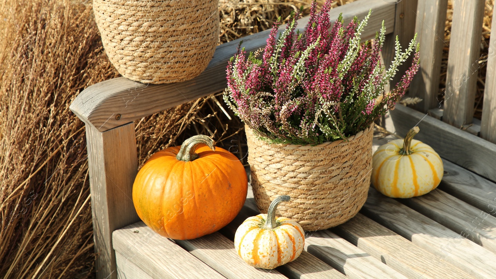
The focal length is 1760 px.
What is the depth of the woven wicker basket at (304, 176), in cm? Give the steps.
Edges: (251, 174), (371, 174)
Physical span ≈ 14.5 cm
Span in the image = 371 - 251 = 120 px
Depth = focal length × physical span / span in the image = 1760 × 14.5 / 120 = 212.7 cm
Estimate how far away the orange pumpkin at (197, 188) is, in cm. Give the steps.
Edges: (132, 187), (247, 187)
Physical span ≈ 13.8 cm
Span in the image = 247 - 132 = 115 px
Depth = focal length × physical span / span in the image = 1760 × 13.8 / 115 = 211.2 cm
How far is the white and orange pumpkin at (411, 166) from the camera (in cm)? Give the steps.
Edges: (374, 186), (435, 151)
Physical span ≈ 8.9 cm
Span in the image = √((435 - 374)² + (186 - 151)²) = 70 px
Depth = focal length × physical span / span in the image = 1760 × 8.9 / 70 = 223.8 cm
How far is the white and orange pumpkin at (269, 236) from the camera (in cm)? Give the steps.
Edges: (235, 249), (299, 224)
Physical span ≈ 8.1 cm
Span in the image = √((299 - 235)² + (249 - 224)²) = 69 px
Depth = focal length × physical span / span in the image = 1760 × 8.1 / 69 = 206.6 cm
